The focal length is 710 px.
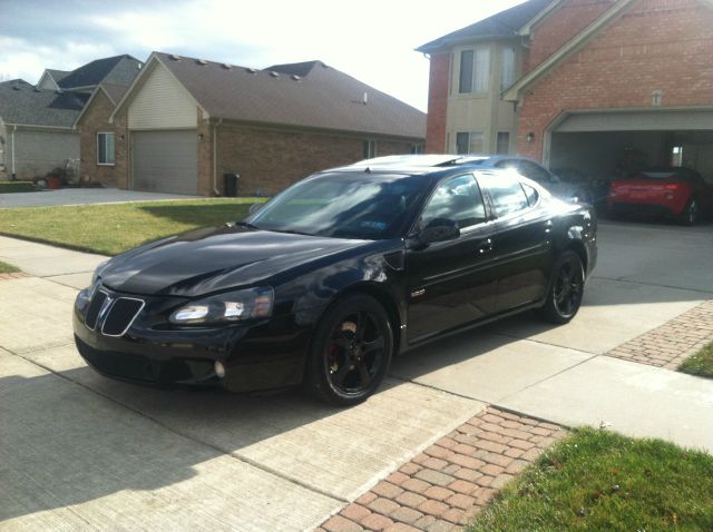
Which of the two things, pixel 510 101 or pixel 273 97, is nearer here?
pixel 510 101

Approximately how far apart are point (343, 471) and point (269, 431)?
27.4 inches

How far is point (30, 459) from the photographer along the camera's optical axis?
3.88m

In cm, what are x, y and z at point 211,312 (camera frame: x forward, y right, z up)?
(416, -85, -27)

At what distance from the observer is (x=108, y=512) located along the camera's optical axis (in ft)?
10.9

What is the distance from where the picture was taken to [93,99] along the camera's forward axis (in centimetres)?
3297

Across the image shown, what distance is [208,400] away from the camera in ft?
15.6

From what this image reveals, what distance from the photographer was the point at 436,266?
525 centimetres

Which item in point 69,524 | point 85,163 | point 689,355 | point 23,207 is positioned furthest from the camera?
point 85,163

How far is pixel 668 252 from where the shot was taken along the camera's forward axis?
1237 cm

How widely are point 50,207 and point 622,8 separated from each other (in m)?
15.7

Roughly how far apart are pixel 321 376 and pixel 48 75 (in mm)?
54015

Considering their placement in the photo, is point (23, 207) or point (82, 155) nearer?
point (23, 207)

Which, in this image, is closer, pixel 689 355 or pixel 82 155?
pixel 689 355

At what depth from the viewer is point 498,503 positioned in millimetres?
3395

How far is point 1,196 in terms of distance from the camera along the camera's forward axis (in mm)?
25578

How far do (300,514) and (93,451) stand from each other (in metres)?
1.38

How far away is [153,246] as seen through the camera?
204 inches

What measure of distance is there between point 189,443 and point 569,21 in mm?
20231

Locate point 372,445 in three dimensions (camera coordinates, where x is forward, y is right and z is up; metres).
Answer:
(4.08, 0.09, -1.03)

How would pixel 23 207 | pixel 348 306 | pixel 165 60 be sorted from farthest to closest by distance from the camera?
pixel 165 60 → pixel 23 207 → pixel 348 306

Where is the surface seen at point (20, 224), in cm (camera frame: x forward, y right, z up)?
(1494, -704, 88)

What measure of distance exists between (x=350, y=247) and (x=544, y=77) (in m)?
15.8
